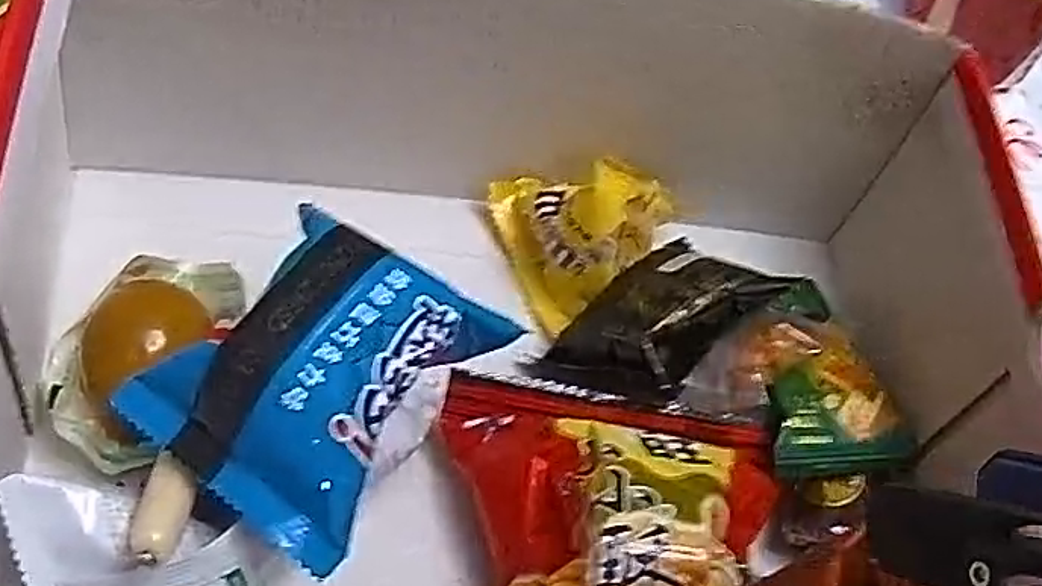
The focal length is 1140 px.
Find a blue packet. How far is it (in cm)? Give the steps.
Position in the image: (279, 409)
Edges: (214, 493), (400, 258)
Size in pixels = sqrt((400 - 214)^2 + (493 - 258)^2) = 300 px
Actual size ≈ 7.0 cm
Distance from the camera = focal length * actual size / size in pixels = 1140 * 7.0 / 300 = 26.6 cm
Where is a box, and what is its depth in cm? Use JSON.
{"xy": [196, 74], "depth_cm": 32.8}
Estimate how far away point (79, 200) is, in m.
0.358
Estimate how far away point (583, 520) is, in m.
0.271
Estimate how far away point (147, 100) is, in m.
0.337
